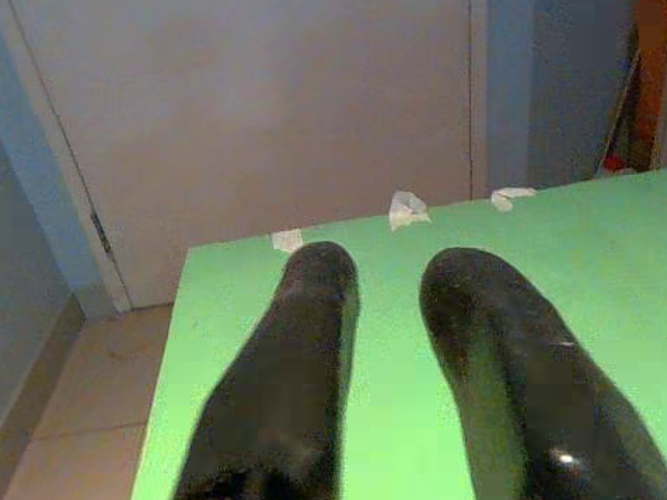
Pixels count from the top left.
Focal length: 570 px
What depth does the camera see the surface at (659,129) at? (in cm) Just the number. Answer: 93.4
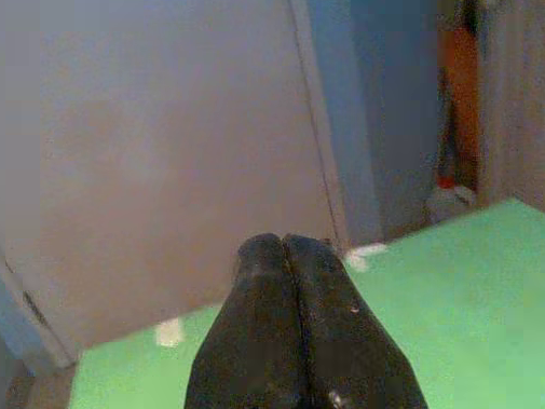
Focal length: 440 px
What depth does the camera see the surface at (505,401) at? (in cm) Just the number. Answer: 34.1
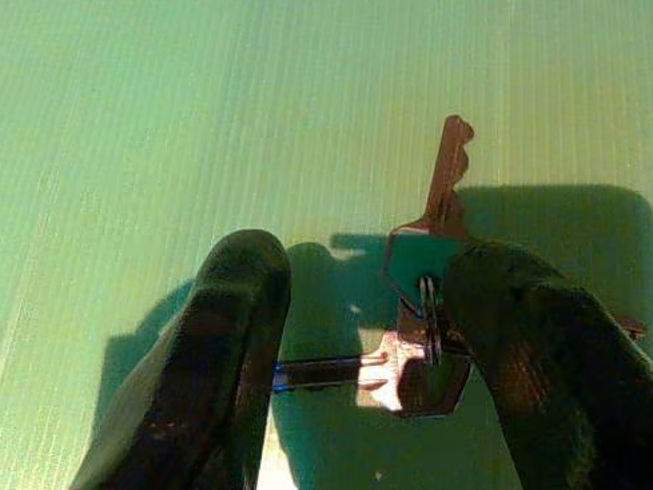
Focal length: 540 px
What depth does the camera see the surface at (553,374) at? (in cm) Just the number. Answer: 6.7
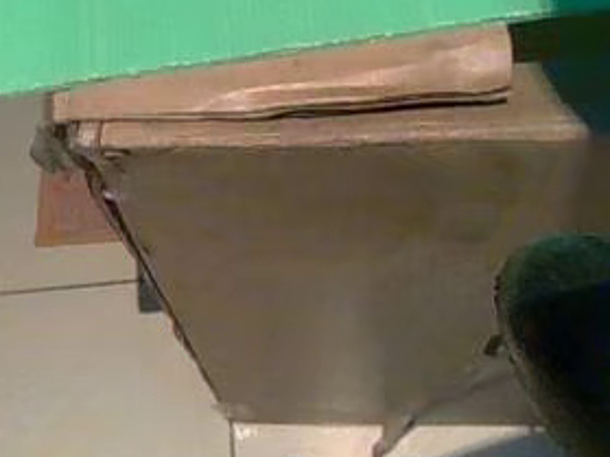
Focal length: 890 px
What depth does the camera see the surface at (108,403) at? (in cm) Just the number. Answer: 80.5
